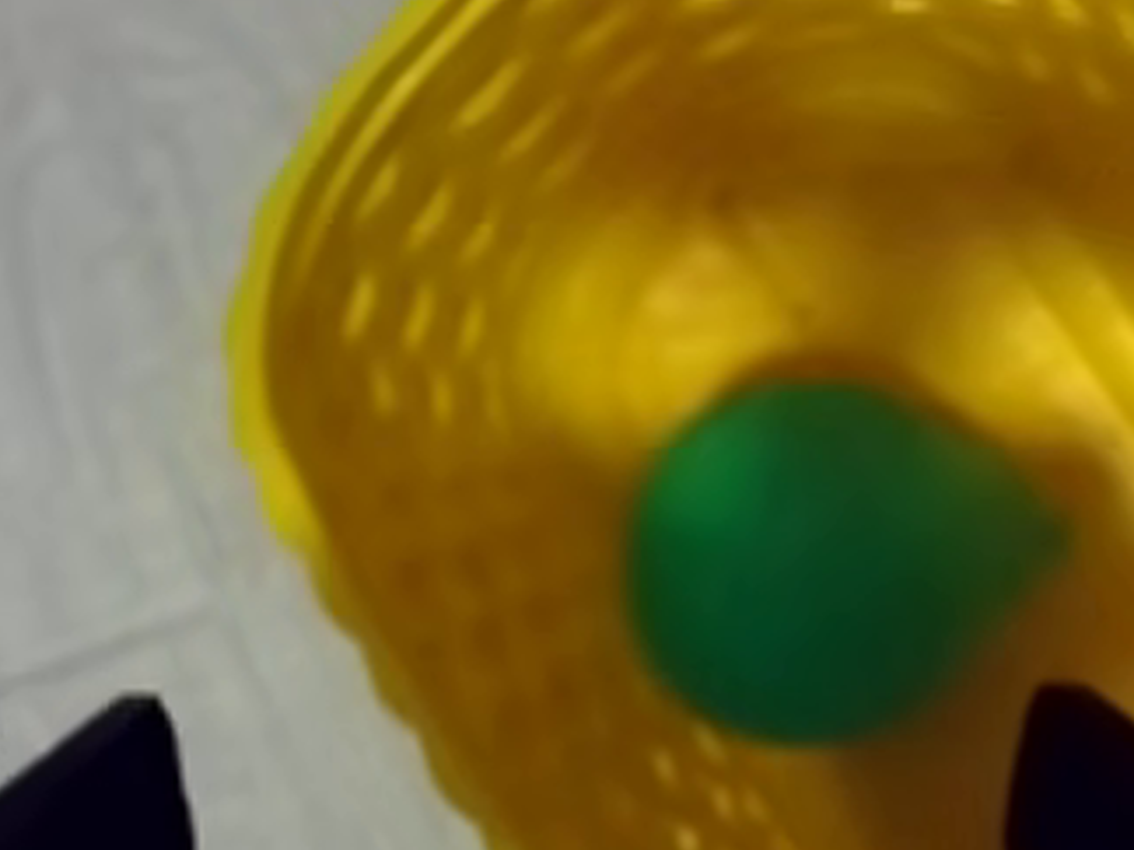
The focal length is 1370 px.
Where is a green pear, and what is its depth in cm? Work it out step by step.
Location: (817, 554)
Endpoints: (677, 697), (954, 420)
Apparent size = sqrt((954 - 677)^2 + (697 - 420)^2) = 392 px
True size: about 8.4 cm
Depth = focal length * true size / apparent size = 1370 * 8.4 / 392 = 29.4 cm
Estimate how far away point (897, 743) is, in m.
0.281
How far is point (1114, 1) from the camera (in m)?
0.231
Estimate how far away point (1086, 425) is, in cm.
28.5
